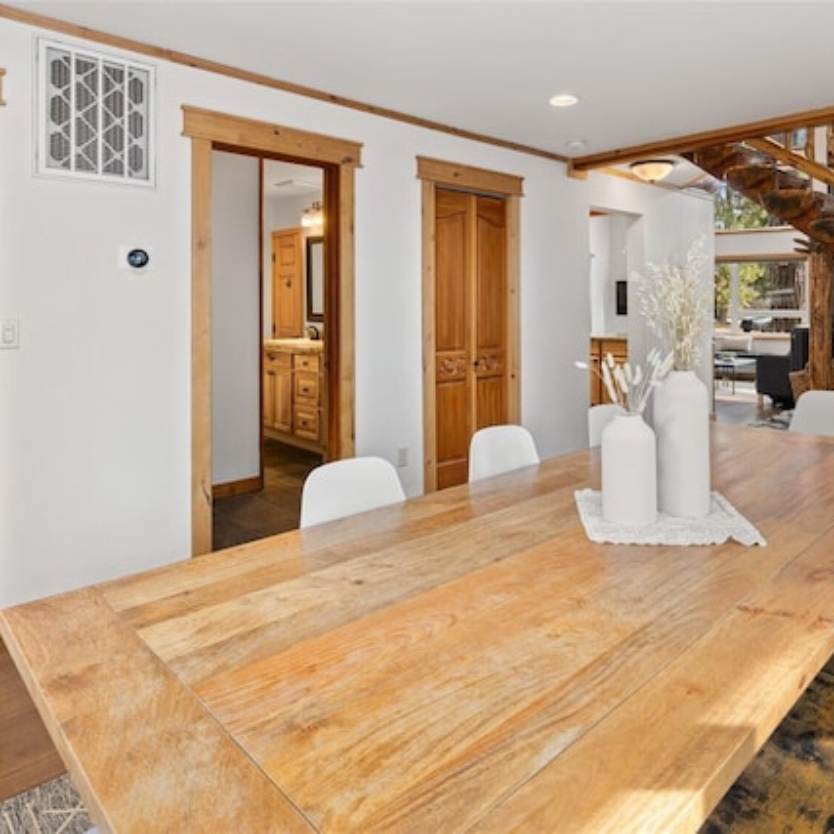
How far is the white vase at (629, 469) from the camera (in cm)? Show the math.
Endpoints: (627, 412), (630, 525)
Real size ≈ 26.8 cm
Size in the image = √((630 − 627)² + (525 − 412)²) = 113 px
Focal length ≈ 720 px
Distance = focal length × real size ÷ size in the image = 720 × 26.8 ÷ 113 = 170.8 cm
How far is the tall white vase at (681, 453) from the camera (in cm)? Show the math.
Endpoints: (681, 370), (682, 517)
Real size ≈ 36.2 cm
Size in the image = √((682 − 681)² + (517 − 370)²) = 147 px
Distance = focal length × real size ÷ size in the image = 720 × 36.2 ÷ 147 = 177.3 cm
